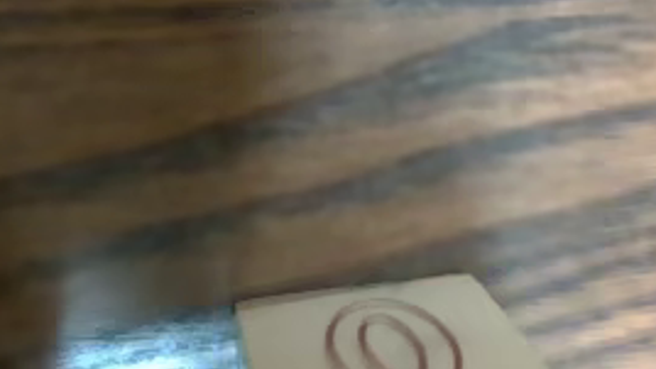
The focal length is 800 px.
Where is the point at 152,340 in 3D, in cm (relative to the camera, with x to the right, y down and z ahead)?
(-2.1, 1.9, 9.5)

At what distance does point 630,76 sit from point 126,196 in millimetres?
61

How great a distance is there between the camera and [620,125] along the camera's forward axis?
9.9 centimetres

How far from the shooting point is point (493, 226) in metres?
0.100

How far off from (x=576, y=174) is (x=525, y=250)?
1.1cm

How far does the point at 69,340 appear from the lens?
0.092 meters

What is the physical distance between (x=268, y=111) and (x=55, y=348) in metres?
0.038

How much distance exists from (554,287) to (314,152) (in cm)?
3.8

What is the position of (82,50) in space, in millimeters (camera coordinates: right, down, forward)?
(-25, -14, 81)

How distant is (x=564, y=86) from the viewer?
0.313 feet

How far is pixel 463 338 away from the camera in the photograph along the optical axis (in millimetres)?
87

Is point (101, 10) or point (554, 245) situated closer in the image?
point (101, 10)

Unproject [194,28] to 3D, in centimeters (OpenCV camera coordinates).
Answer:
(-1.4, -1.6, 8.3)

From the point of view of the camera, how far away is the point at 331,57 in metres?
0.088

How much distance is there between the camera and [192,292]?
94 mm

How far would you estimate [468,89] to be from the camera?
0.093 meters

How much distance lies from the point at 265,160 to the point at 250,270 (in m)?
0.014

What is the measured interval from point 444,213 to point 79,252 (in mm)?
43

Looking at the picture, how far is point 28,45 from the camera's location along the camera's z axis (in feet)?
0.262
